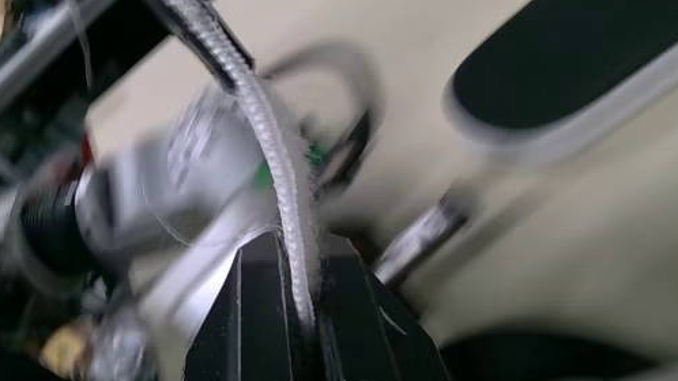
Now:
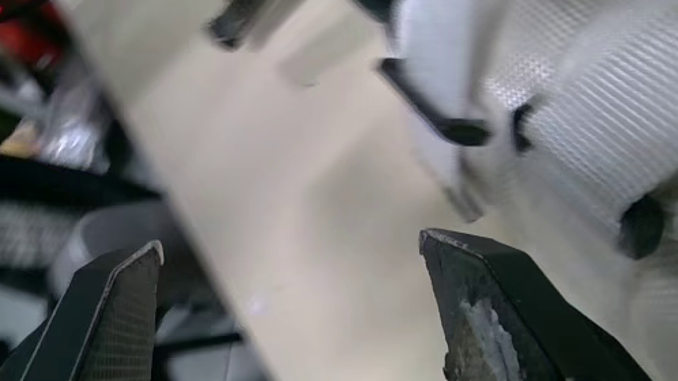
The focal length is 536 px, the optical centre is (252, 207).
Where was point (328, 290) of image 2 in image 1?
out of view
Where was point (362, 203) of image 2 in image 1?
out of view
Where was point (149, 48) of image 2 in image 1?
hidden
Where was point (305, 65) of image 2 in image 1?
out of view
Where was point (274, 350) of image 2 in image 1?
out of view
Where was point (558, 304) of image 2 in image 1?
on the gripper
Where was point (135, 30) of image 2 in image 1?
hidden
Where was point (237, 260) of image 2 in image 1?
out of view
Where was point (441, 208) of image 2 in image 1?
out of view
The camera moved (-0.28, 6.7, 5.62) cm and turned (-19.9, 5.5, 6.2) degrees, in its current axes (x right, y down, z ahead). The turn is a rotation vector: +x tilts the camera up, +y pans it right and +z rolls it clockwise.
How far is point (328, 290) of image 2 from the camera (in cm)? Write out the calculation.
Same point in image 1: out of view, so can't triangulate
Depth by eye ≈ 18.5 cm
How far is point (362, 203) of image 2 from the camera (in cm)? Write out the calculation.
Same point in image 1: out of view, so can't triangulate
Depth by eye ≈ 18.5 cm
